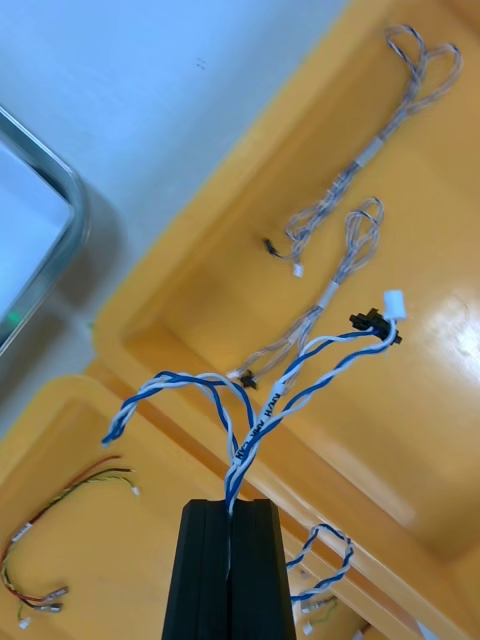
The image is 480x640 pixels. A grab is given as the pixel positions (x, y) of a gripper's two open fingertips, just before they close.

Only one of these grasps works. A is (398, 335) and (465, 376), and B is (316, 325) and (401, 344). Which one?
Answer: B

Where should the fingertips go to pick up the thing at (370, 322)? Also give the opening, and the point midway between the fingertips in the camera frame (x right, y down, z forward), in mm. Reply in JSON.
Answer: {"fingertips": [[319, 298], [411, 341]], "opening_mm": 69, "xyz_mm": [90, 0, 264]}

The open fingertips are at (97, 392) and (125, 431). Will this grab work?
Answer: No

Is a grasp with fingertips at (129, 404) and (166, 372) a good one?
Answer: No

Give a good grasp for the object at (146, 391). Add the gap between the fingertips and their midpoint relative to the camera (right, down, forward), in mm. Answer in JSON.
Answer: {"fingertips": [[122, 375], [158, 415]], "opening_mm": 30, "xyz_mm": [-51, 43, 223]}

